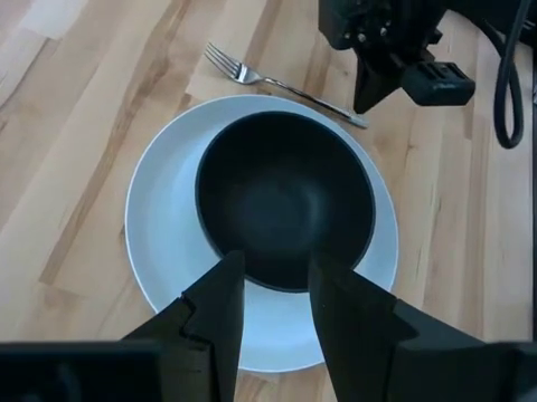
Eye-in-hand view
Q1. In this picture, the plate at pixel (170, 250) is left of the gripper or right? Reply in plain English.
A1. Easy: left.

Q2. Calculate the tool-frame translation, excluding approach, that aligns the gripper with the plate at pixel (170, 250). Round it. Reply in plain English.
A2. The alignment correction needed for the plate at pixel (170, 250) in the tool frame is 8 centimetres to the left and 9 centimetres down.

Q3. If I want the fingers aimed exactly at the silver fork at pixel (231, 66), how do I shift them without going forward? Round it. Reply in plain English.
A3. Just 3 centimetres to the left and 6 centimetres up.

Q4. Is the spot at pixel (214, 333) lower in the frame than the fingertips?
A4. Yes.

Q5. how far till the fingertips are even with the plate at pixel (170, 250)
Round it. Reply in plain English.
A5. Roughly 19 centimetres.

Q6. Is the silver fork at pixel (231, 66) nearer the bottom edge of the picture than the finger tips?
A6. No.

